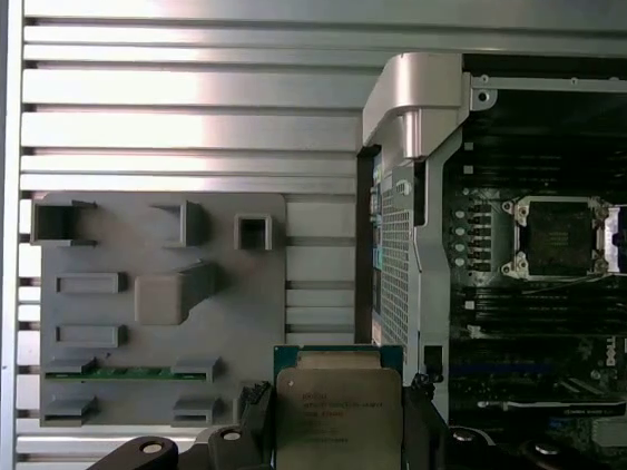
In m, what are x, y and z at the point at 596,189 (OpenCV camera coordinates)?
(0.251, -0.040, 0.388)

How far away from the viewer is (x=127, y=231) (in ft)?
1.290

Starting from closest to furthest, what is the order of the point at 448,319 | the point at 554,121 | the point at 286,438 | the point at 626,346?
the point at 286,438 → the point at 448,319 → the point at 554,121 → the point at 626,346

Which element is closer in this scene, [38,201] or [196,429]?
[38,201]

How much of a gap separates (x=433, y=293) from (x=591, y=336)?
0.246 metres

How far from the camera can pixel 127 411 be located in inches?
15.49

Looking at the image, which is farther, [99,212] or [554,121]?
[99,212]

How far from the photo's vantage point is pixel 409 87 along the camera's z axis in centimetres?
23.7

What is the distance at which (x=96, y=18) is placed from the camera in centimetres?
39.9

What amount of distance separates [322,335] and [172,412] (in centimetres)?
14.4

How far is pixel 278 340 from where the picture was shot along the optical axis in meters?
0.400

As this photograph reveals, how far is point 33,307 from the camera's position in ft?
1.304

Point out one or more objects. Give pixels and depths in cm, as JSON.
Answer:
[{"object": "open motherboard socket", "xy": [558, 241], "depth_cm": 38.8}, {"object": "grey plastic tray", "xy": [157, 302], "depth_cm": 25.6}, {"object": "cpu", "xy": [336, 422], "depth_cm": 15.0}, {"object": "green memory stick", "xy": [125, 374], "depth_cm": 37.9}]

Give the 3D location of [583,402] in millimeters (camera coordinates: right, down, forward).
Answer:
(196, 122, 320)

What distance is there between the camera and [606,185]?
388 mm

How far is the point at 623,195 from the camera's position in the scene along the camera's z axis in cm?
39.1

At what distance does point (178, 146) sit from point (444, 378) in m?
0.298

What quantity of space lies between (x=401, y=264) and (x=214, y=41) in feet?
0.896
